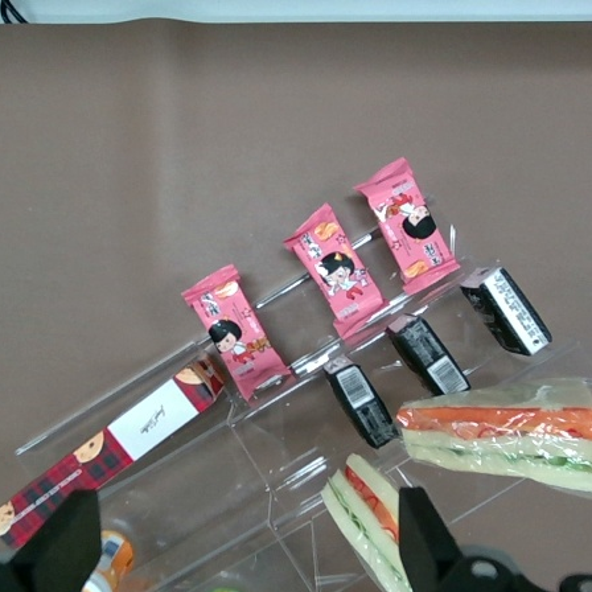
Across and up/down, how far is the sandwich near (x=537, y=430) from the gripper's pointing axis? The in-plane displacement from the gripper axis to the sandwich near (x=537, y=430) amounts to 6.7 inches right and 1.6 inches down.
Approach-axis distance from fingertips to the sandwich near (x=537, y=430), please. Measured along the approach axis, the fingertips are short of the sandwich near (x=537, y=430) by 6.7 inches.
